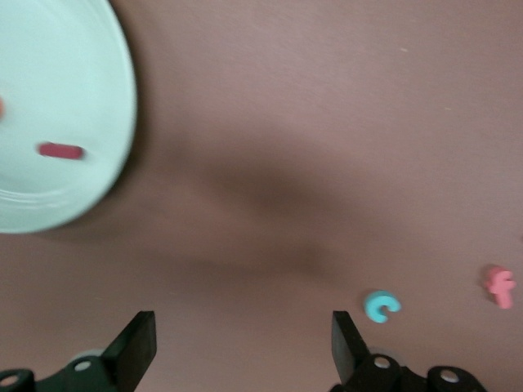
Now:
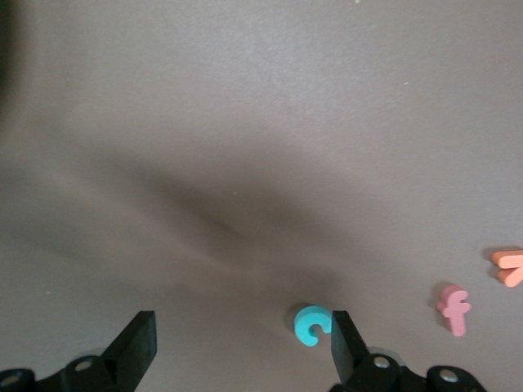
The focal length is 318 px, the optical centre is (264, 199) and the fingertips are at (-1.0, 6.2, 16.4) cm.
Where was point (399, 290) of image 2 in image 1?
[450, 273]
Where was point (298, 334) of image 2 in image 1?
[369, 313]
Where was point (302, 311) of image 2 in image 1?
[371, 294]
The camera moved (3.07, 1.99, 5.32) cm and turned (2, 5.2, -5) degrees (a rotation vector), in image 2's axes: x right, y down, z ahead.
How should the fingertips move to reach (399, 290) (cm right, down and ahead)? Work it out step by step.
Same point in image 1: (450, 273)
Lens distortion: small
With the camera's turn undone = (450, 273) rotated by (-2, -5.2, 5) degrees = (407, 295)
Disparity in x = 407 - 399 = 8 px, too small to triangulate
Estimated depth ≈ 20.1 cm
Right of the camera = (x - centre x) × depth / focal length = (399 - 264) × 20.1 / 318 = 8.5 cm
Down from the camera = (y - centre y) × depth / focal length = (290 - 199) × 20.1 / 318 = 5.8 cm
Offset = (right, down, depth) - fingertips = (8.5, 5.8, 20.1) - (-1.0, 6.2, 16.4) = (9.5, -0.4, 3.7) cm
Is that point where the fingertips would close? no
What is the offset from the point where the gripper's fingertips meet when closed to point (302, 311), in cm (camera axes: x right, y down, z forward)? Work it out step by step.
Same point in image 1: (371, 294)
Lens distortion: small
With the camera's turn undone = (371, 294) rotated by (-2, -5.2, 5) degrees = (332, 311)
Disparity in x = 332 - 302 = 30 px
Pixels from centre = 332 - 264 = 68 px
Depth = (focal length × move right - pixels from centre × move ahead) / disparity = (318 × 3.07 - 68 × 5.32) / 30 = (976.26 - 361.76) / 30 = 614.5 / 30 = 20.5 cm
Right of the camera = (x - centre x) × depth / focal length = (302 - 264) × 20.5 / 318 = 2.4 cm
Down from the camera = (y - centre y) × depth / focal length = (311 - 199) × 20.5 / 318 = 7.2 cm
Offset = (right, down, depth) - fingertips = (2.4, 7.2, 20.5) - (-1.0, 6.2, 16.4) = (3.4, 1.0, 4.1) cm
Is that point where the fingertips would close? no
